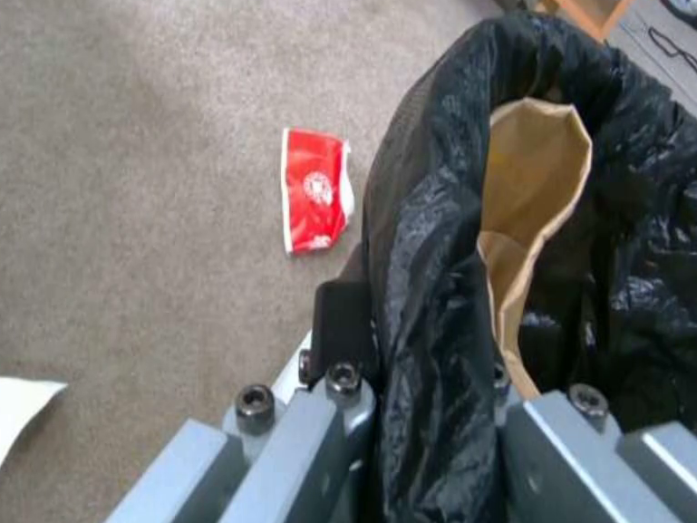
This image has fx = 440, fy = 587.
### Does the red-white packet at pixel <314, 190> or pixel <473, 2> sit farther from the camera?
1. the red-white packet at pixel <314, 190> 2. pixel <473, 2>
2.

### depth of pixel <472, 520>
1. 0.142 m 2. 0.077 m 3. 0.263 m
2.

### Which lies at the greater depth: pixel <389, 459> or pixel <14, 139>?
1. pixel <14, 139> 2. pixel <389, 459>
1.

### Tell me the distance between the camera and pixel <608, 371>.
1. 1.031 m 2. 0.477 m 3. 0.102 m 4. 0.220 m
4.

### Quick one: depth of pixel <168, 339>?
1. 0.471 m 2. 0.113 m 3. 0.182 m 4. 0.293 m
1.

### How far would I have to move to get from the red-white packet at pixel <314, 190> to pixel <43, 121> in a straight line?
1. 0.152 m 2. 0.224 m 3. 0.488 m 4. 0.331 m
4.

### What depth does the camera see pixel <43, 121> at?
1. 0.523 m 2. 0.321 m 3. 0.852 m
1.

